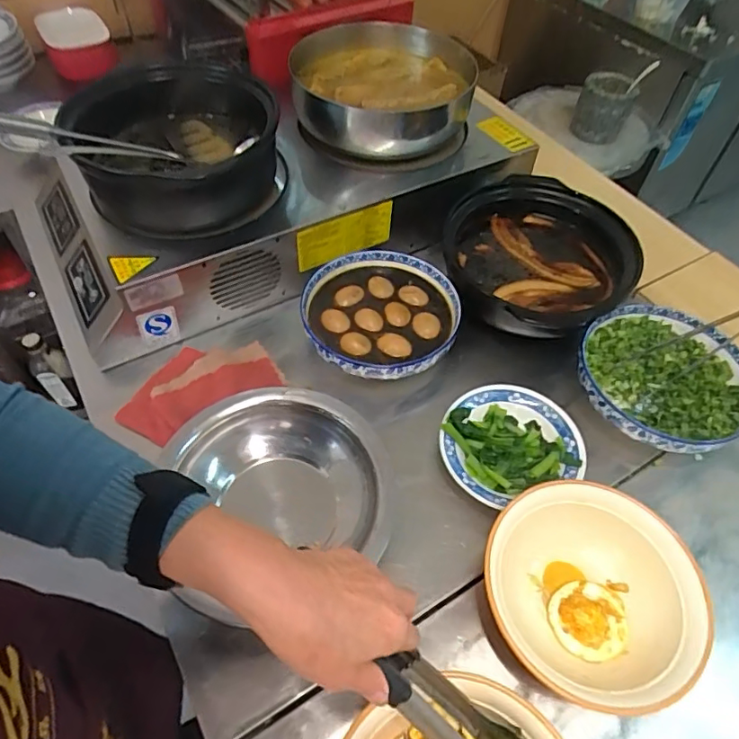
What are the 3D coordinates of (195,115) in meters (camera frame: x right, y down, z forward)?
(-0.259, -0.378, 0.802)

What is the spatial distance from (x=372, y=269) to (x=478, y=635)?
50.8 cm

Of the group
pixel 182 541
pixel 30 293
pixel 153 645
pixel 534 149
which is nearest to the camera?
pixel 182 541

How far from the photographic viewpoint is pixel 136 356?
73.7 centimetres

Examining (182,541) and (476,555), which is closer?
(182,541)

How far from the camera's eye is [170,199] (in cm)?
69.1

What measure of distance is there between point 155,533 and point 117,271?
1.494ft

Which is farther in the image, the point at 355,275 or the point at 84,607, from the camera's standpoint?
the point at 355,275

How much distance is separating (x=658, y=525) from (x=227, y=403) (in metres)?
0.49

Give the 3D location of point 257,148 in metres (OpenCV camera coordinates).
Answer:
(-0.149, -0.294, 0.717)

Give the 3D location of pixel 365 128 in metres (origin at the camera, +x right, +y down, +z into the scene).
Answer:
(-0.006, -0.360, 0.804)

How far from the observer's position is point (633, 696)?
0.49m

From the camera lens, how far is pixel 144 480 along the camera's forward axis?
0.34 metres

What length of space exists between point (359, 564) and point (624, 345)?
1.766 ft

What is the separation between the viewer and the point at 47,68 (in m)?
1.18

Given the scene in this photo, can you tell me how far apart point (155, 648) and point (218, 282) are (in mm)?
518

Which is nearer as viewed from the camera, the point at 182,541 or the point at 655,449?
the point at 182,541

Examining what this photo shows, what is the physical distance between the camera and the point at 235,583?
1.055ft

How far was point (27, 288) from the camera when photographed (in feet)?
3.97

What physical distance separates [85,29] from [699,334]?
1.30m

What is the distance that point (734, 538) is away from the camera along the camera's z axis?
0.64m

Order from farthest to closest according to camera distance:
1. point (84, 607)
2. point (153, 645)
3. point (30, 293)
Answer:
1. point (30, 293)
2. point (153, 645)
3. point (84, 607)

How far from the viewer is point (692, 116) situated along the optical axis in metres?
1.49
